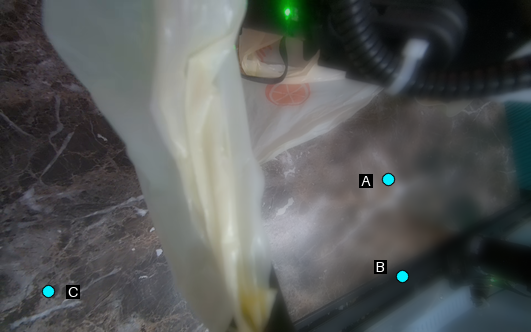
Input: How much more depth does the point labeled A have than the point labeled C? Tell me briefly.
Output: Around 5.7 inches deeper.
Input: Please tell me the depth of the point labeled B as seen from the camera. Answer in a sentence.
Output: It's 12.1 inches away.
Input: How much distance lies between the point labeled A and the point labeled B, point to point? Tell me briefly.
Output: Just about 6.0 inches.
